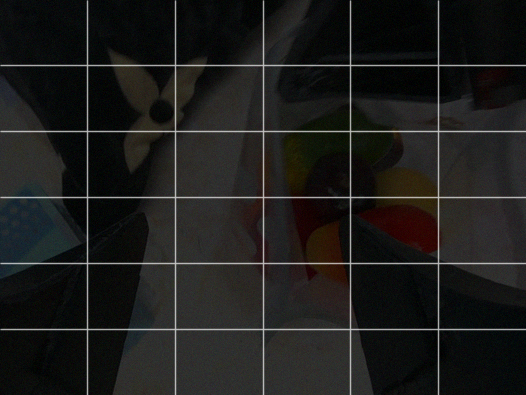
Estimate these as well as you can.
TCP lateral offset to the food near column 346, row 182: right 0.07 metres
